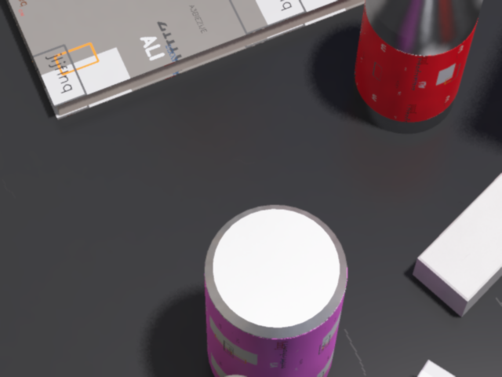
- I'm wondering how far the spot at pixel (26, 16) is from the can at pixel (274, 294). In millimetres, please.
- Approx. 269 mm
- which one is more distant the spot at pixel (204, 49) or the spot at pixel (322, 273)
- The spot at pixel (204, 49)
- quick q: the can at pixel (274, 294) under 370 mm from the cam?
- No
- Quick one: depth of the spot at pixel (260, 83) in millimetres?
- Approx. 905 mm
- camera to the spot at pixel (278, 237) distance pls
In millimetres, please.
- Approx. 734 mm
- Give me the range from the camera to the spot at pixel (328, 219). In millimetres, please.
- Approx. 871 mm
